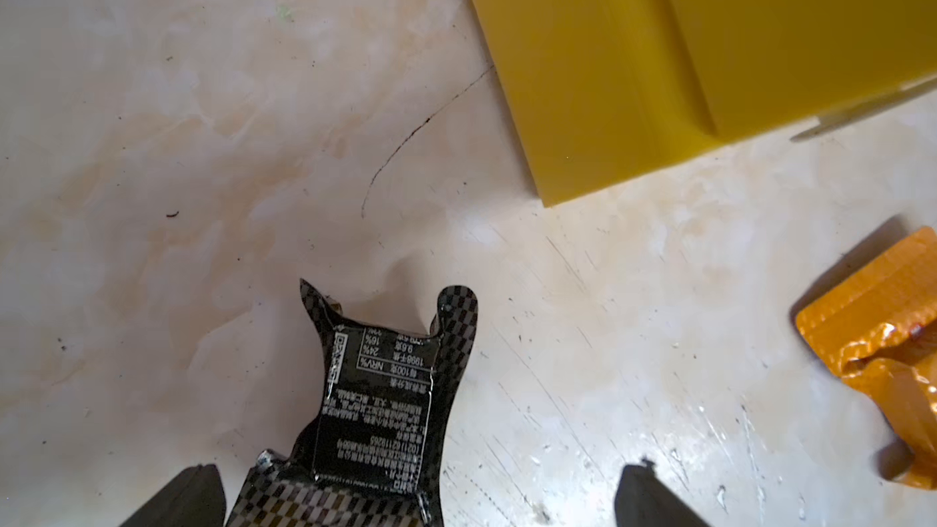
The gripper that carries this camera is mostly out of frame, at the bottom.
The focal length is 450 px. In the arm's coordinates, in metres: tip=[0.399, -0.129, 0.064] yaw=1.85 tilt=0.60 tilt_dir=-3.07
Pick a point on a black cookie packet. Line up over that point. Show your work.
Black cookie packet: at (334, 525)
Where the gripper would land: (391, 441)
Offset right in the picture ~ -0.016 m
Offset up in the picture ~ -0.020 m
Picture right, in the arm's axes = (cos(yaw), sin(yaw)) = (cos(1.85), sin(1.85)) = (-0.276, 0.961)
Picture up, in the arm's axes = (-sin(yaw), cos(yaw)) = (-0.961, -0.276)
Move = offset right * picture right + offset up * picture up = -0.016 * (-0.276, 0.961) + (-0.020) * (-0.961, -0.276) = (0.024, -0.010) m
Goal = tip + move = (0.399, -0.129) + (0.024, -0.010) = (0.423, -0.139) m
Distance to move = sqrt(0.024**2 + (-0.010)**2) = 0.026 m
Lined up before moving (within 0.02 m)? 0.026 >= 0.02, so no
